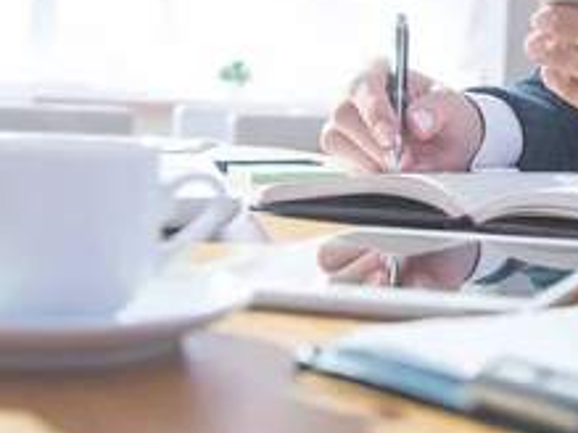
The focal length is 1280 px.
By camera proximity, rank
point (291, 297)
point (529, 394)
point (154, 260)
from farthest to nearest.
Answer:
point (291, 297) → point (154, 260) → point (529, 394)

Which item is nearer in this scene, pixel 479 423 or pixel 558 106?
pixel 479 423

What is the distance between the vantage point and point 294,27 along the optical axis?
20.3ft

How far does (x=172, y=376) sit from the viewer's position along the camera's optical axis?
46 cm

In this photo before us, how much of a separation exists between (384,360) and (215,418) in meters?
0.07

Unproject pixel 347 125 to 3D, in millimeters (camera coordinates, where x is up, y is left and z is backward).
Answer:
(79, -51, -1106)

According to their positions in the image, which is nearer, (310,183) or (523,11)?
(310,183)

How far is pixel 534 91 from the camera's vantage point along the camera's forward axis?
134 cm

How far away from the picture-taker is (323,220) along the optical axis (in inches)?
37.0

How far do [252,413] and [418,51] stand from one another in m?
4.87

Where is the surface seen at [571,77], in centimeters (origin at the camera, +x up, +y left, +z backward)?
(9, -17, -77)

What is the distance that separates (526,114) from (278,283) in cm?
70

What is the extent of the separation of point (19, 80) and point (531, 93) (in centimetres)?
486

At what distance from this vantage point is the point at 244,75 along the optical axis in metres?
5.94

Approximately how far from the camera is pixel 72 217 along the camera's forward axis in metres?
0.46

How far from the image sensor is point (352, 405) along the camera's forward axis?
0.43 m

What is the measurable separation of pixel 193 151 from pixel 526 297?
3.03 feet

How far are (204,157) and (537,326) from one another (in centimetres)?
92

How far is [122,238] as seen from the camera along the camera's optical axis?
47 centimetres

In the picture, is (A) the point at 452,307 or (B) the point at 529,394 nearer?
(B) the point at 529,394

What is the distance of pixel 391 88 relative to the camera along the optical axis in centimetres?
110

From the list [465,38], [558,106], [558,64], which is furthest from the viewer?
[465,38]

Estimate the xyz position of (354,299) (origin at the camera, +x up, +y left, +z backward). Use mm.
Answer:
(-37, -29, -564)
